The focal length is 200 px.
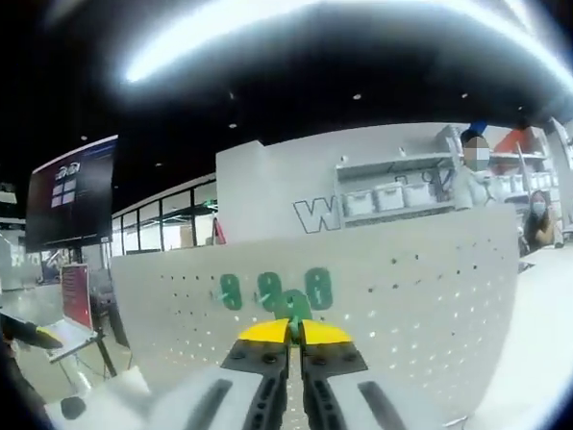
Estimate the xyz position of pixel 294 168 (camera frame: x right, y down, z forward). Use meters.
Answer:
(0.113, -0.649, 2.811)

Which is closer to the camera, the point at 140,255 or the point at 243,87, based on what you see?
the point at 140,255

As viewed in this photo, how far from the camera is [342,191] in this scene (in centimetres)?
254.4

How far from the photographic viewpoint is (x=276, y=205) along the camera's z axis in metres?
2.829

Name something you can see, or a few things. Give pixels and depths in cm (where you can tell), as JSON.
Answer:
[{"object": "small green plastic hook", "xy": [292, 303]}, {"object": "white perforated pegboard plate", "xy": [405, 287], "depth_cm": 16.8}]

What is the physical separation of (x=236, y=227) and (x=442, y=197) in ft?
9.499

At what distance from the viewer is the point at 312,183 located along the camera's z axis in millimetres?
2726

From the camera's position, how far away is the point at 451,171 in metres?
2.078

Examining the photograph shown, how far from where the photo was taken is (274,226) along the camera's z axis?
9.094 ft

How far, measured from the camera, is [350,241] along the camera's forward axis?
0.615ft

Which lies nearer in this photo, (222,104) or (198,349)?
(198,349)

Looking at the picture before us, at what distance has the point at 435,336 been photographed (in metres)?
0.149

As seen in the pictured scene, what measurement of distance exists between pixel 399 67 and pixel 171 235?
5059 millimetres

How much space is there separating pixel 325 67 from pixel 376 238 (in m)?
2.099

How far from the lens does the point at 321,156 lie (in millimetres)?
2718

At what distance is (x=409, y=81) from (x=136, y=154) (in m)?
3.925

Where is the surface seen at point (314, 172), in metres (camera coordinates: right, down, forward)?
(0.386, -0.580, 2.728)

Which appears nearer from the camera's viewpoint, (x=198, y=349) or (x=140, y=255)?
(x=198, y=349)
